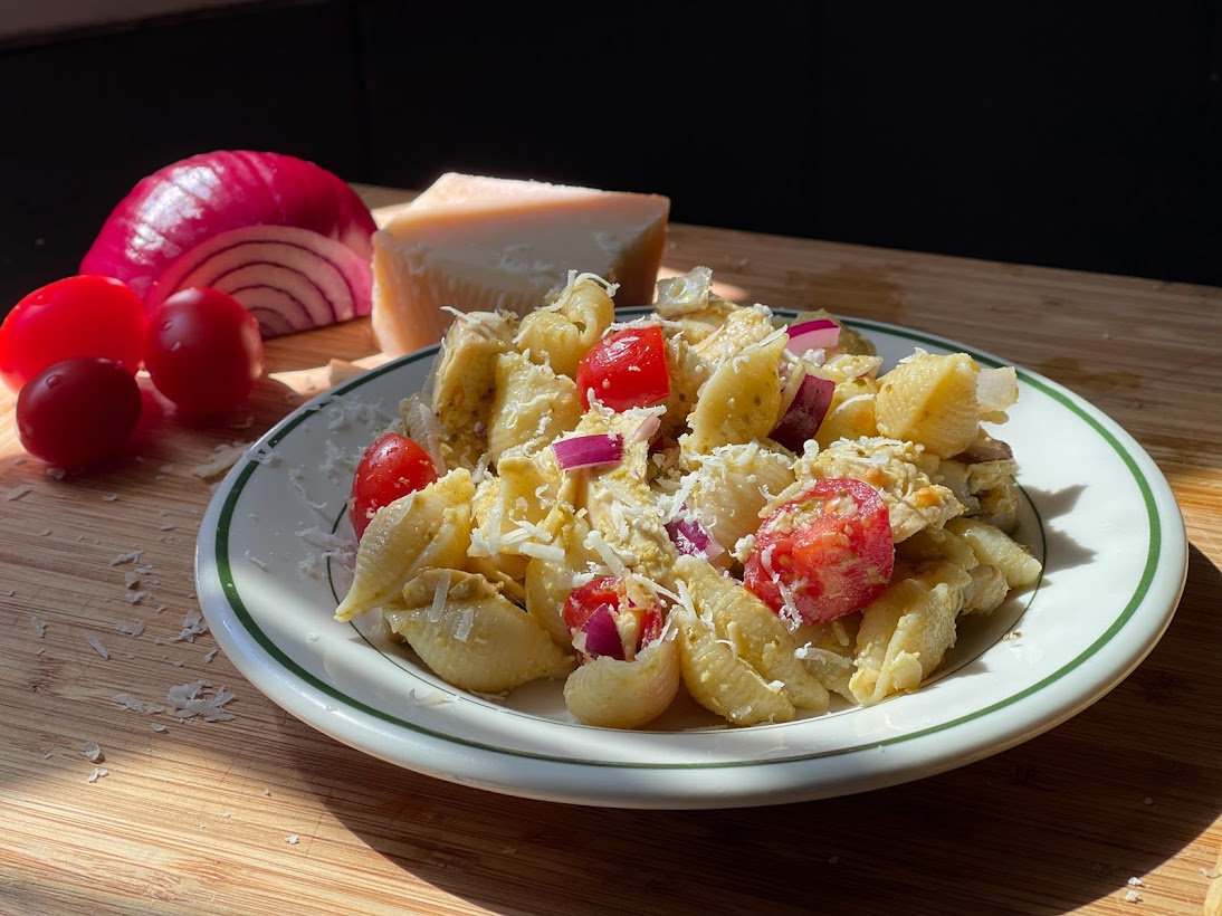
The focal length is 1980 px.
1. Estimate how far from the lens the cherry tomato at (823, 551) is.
42.9 cm
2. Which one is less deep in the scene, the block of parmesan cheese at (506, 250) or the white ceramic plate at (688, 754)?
The white ceramic plate
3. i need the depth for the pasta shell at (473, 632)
43.4 cm
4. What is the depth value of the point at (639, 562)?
44.3 cm
